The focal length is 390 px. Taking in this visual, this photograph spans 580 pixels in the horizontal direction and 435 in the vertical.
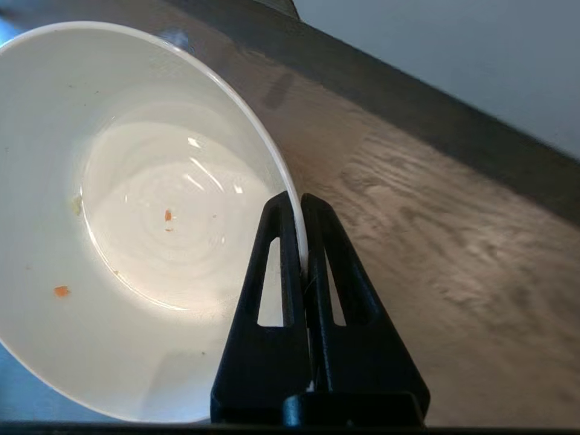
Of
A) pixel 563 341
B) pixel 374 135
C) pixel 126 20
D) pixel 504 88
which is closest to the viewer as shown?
pixel 504 88

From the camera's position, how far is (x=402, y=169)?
2.202 feet

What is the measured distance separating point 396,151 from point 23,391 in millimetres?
914

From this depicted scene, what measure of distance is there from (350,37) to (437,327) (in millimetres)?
465

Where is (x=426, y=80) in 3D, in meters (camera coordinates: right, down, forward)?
(0.193, -0.195, 0.566)

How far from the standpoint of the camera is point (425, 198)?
65.3cm

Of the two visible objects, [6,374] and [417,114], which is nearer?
[417,114]

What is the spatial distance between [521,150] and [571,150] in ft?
0.416

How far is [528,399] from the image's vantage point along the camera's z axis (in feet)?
1.872

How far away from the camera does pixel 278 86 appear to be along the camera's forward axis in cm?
76.6

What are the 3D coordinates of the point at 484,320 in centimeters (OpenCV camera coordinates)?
(29.3, 15.6, 60.1)

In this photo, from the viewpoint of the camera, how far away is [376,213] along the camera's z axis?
2.202 feet

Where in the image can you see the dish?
[120,212]

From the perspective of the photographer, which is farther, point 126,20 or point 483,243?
point 126,20

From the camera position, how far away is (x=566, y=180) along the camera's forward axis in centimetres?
60.0

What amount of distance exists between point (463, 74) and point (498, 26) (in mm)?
113

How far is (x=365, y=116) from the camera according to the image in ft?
2.313

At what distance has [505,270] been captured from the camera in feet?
1.981
